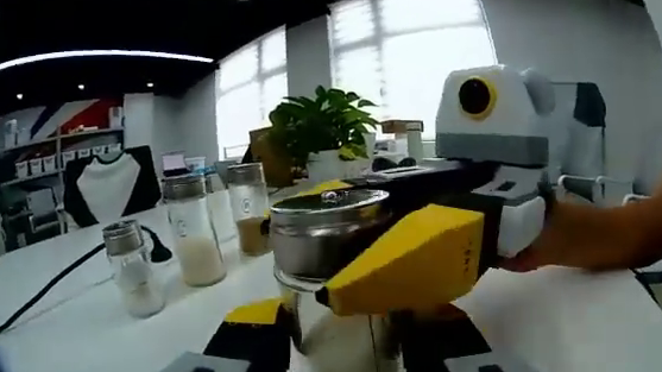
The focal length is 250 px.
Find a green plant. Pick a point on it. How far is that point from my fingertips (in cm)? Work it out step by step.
Where the fingertips would meet: at (342, 286), depth ≈ 12.4 cm
Green plant: at (331, 120), depth ≈ 82.7 cm
Forward = object depth - fingertip depth = 82.7 - 12.4 = 70.3 cm
Right of the fingertips ≈ -5.4 cm
Down from the fingertips ≈ -28.6 cm
Distance = √(forward² + right² + down²) = √(70.3² + (-5.4)² + (-28.6)²) = 76.1 cm
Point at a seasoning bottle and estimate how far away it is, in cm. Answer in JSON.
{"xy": [195, 239], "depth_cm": 22.2}
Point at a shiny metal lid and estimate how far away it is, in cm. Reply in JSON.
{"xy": [188, 186], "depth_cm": 21.6}
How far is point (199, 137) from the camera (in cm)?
402.4
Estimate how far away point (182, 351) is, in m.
0.127
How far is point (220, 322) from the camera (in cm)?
17.1
